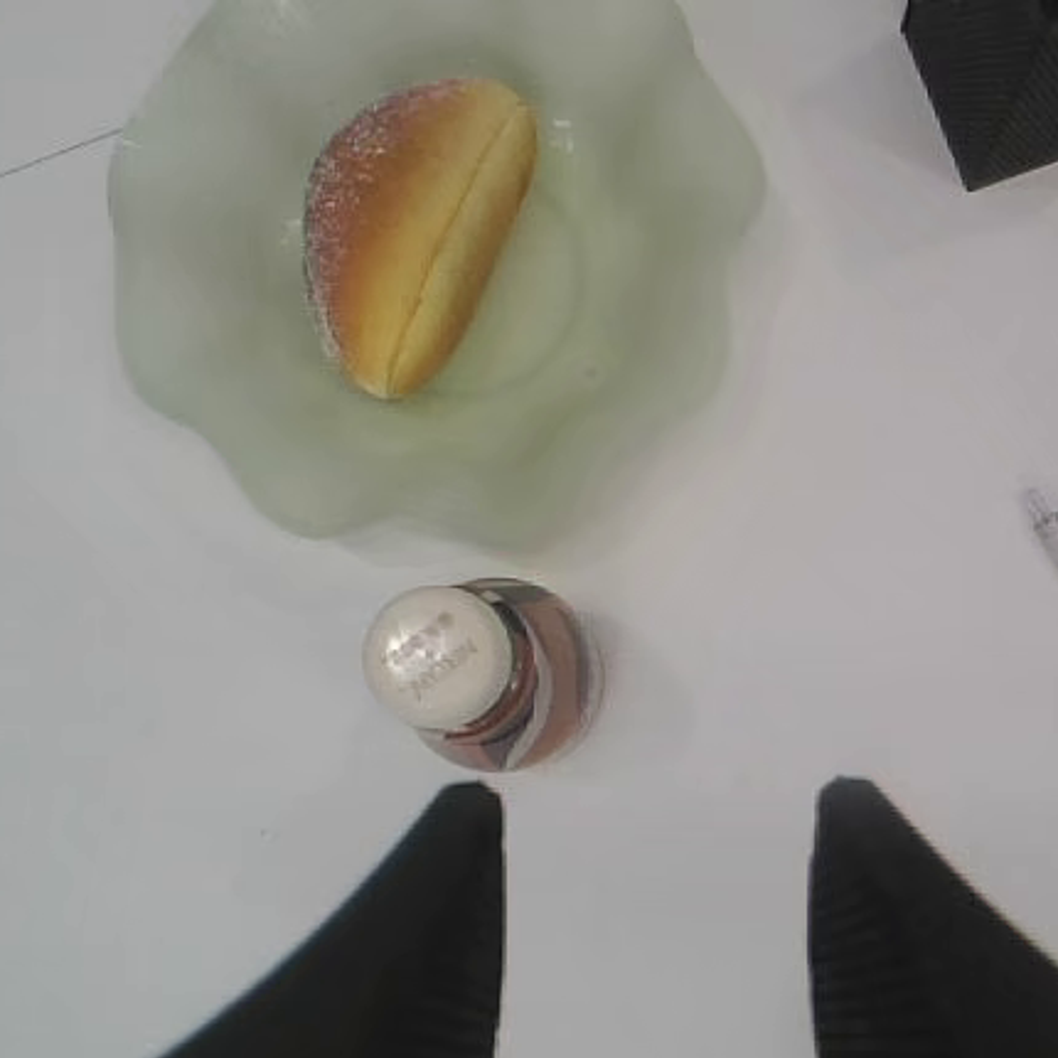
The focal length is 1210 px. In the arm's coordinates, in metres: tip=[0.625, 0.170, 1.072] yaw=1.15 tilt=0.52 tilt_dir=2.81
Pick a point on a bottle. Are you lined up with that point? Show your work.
Bottle: pixel (466, 670)
Spot straight below the gripper: (688, 776)
Gap right in the image ≈ -0.048 m
Gap up in the image ≈ 0.028 m
Image right, in the arm's axes = (cos(yaw), sin(yaw)) = (cos(1.15), sin(1.15)) = (0.408, 0.913)
Image up, in the arm's axes = (-sin(yaw), cos(yaw)) = (-0.913, 0.408)
Move = gap right · image right + gap up · image up = -0.048 · (0.408, 0.913) + 0.028 · (-0.913, 0.408) = (-0.045, -0.032) m
Target = tip + move = (0.625, 0.170) + (-0.045, -0.032) = (0.580, 0.138) m
Length of the move = √((-0.045)² + (-0.032)²) = 0.055 m
Lined up (within 0.02 m)? 0.055 ≥ 0.02, so no
